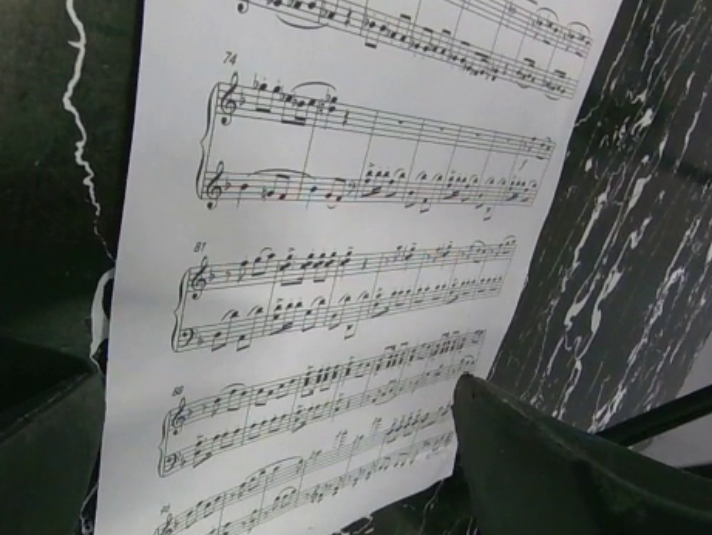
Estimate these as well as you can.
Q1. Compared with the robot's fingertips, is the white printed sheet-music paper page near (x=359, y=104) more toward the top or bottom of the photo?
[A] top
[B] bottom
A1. A

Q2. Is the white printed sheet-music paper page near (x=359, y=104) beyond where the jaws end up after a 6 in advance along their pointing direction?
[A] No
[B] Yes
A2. A

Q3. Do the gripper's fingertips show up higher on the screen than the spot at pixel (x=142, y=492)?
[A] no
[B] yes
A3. B

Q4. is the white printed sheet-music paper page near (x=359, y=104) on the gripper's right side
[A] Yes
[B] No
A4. A

